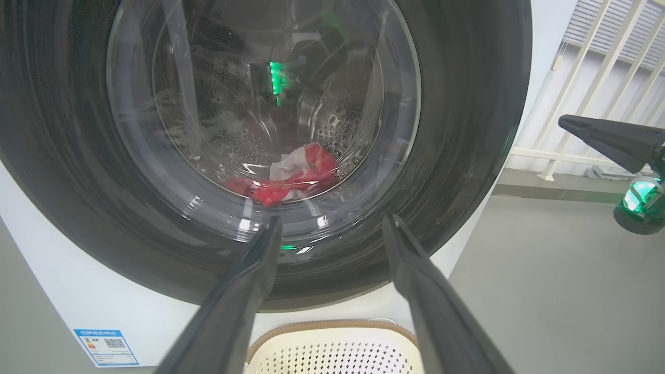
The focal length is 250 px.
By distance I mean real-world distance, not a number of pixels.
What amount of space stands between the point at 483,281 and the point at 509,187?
2.535ft

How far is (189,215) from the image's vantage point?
1.122ft

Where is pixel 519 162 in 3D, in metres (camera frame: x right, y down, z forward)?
(1.068, -0.210, 1.426)

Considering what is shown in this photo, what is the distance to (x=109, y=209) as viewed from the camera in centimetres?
28.9

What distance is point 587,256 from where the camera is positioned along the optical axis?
3.325 ft

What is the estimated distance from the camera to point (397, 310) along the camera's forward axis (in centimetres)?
49.5

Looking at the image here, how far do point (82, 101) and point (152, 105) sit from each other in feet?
0.218

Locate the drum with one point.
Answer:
(343, 125)

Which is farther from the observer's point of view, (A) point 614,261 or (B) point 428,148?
(A) point 614,261

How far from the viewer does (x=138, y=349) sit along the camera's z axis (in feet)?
1.562

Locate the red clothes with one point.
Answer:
(290,179)

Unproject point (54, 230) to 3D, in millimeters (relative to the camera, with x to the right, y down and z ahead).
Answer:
(-369, 42, 315)

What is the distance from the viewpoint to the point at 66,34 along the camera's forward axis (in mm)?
203

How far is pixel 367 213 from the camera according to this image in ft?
1.148

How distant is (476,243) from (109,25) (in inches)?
45.03

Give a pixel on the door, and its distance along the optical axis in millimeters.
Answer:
(467,129), 268 millimeters

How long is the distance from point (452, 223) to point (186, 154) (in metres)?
0.377

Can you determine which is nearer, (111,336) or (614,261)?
(111,336)

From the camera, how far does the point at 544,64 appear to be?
0.934 feet

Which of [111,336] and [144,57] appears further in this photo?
[111,336]
